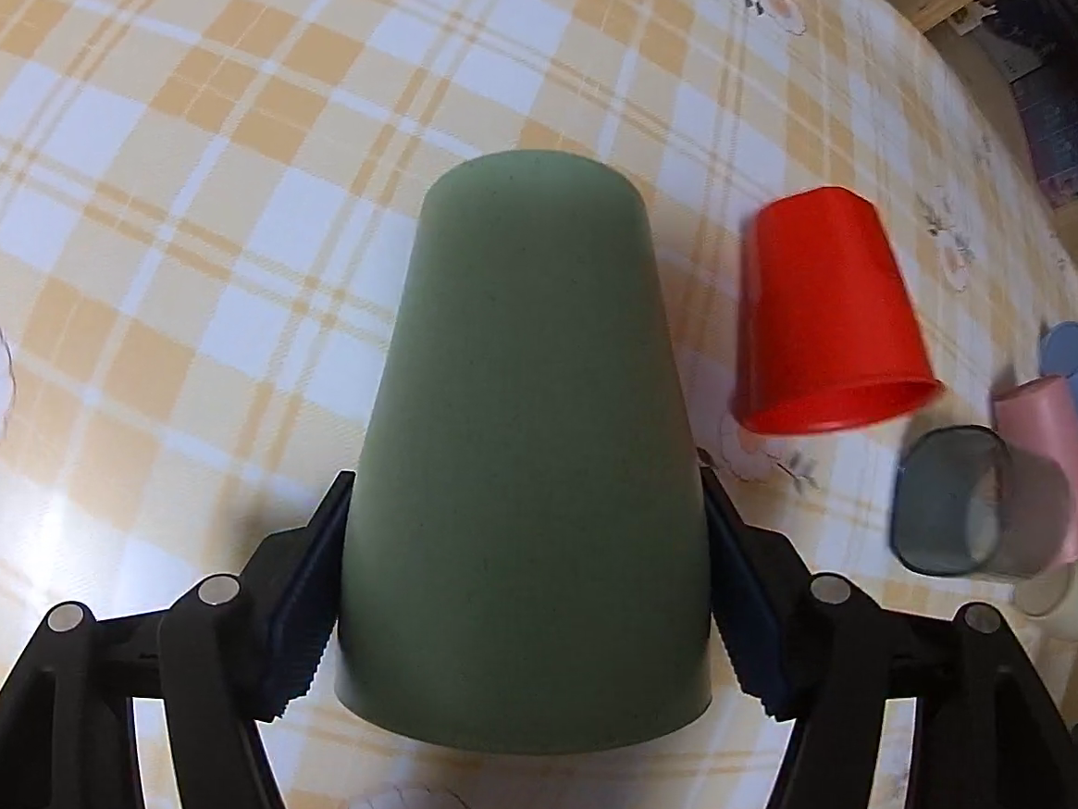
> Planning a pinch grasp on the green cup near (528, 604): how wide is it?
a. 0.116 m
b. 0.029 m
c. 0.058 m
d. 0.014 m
c
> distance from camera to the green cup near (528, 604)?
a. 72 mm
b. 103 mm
a
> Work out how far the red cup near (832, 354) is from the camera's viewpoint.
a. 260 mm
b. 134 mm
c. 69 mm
b
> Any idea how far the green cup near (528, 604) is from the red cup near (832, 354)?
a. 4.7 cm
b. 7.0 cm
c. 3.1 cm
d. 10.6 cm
d
